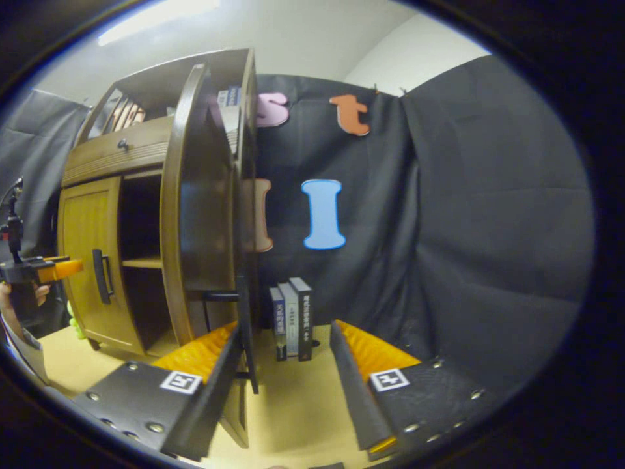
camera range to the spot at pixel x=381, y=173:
87.2 centimeters
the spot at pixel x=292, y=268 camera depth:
83.1 centimeters
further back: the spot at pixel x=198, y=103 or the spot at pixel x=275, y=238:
the spot at pixel x=275, y=238
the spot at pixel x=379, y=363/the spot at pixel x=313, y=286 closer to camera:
the spot at pixel x=379, y=363
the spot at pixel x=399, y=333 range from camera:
90.4 centimeters
